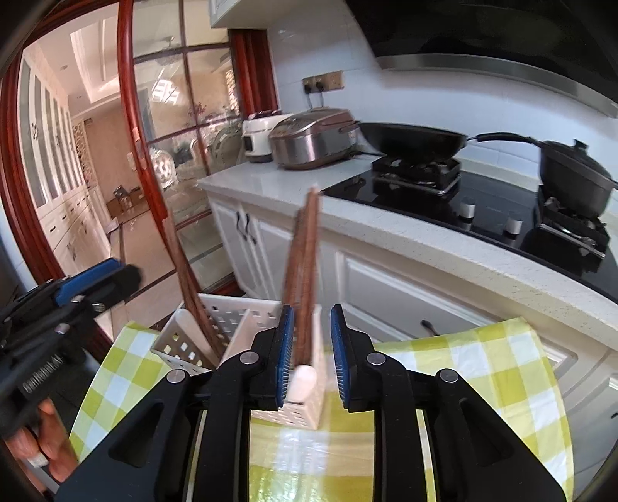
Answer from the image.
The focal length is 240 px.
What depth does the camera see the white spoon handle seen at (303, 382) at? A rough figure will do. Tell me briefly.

Somewhere near 6 inches.

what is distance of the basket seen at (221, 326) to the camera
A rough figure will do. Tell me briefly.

10 inches or so.

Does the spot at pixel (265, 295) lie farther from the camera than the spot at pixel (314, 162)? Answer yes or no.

yes

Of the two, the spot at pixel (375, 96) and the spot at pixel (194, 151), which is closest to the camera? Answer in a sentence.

It looks like the spot at pixel (375, 96) is nearer.

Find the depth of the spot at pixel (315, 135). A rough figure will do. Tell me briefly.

Looks like 29 inches.

